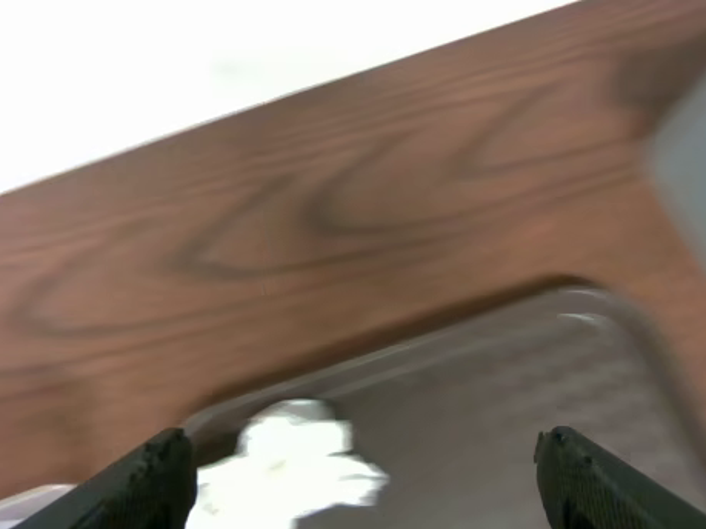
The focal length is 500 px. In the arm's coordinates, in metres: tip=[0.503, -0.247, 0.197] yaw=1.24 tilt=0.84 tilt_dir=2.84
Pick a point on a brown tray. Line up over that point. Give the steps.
Brown tray: pixel (552, 362)
Where the gripper would land: (370, 469)
Gap right in the picture: about 0.107 m
Gap up in the picture: about 0.061 m
Picture right, in the arm's axes = (cos(yaw), sin(yaw)) = (cos(1.24), sin(1.24)) = (0.325, 0.946)
Picture up, in the arm's axes = (-sin(yaw), cos(yaw)) = (-0.946, 0.325)
Move = gap right * picture right + gap up * picture up = 0.107 * (0.325, 0.946) + 0.061 * (-0.946, 0.325) = (-0.023, 0.121) m
Goal = tip + move = (0.503, -0.247) + (-0.023, 0.121) = (0.480, -0.126) m
Distance to move = sqrt((-0.023)^2 + 0.121^2) = 0.123 m
Lined up to begin with (within 0.02 m)? 0.123 >= 0.02, so no
